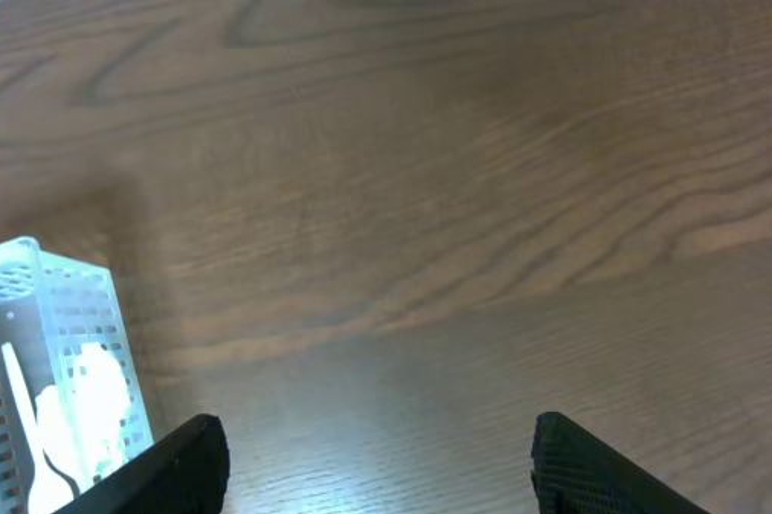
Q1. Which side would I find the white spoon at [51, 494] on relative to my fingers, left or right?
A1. left

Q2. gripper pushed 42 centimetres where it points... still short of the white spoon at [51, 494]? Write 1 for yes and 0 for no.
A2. 0

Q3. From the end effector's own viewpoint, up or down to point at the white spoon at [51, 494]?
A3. down

